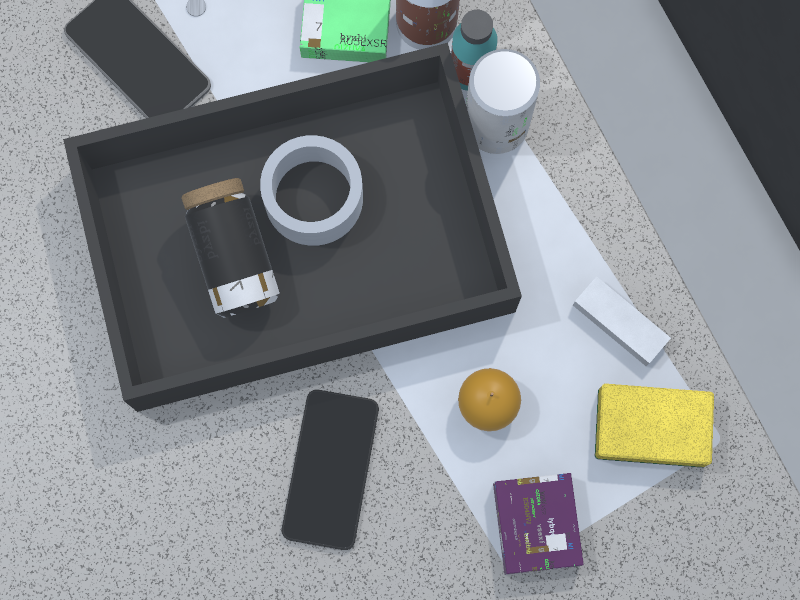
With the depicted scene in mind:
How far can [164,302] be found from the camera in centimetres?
144.4

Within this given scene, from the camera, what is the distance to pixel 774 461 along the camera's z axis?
1416 millimetres

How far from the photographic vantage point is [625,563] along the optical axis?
139.5cm

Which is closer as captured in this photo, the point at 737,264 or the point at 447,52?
the point at 447,52

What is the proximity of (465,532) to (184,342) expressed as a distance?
0.328 meters

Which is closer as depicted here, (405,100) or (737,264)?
(405,100)

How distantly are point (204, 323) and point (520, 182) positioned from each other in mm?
343

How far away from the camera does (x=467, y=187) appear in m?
1.470

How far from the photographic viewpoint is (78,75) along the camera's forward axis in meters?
1.497

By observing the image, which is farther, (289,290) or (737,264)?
(737,264)

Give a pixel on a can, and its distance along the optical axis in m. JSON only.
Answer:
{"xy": [502, 99], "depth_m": 1.364}

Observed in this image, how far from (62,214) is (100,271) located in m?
0.121

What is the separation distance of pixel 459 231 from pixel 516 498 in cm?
27.1

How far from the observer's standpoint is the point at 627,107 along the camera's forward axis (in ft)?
7.172

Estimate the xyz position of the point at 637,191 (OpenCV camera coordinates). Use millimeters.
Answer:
(348, -159, 2159)

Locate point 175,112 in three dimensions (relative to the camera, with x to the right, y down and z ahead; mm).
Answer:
(-215, -179, 1410)

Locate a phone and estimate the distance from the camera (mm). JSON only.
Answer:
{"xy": [330, 470], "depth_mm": 1405}

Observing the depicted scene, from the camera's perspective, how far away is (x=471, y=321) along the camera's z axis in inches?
56.30

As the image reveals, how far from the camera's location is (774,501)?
1.408m
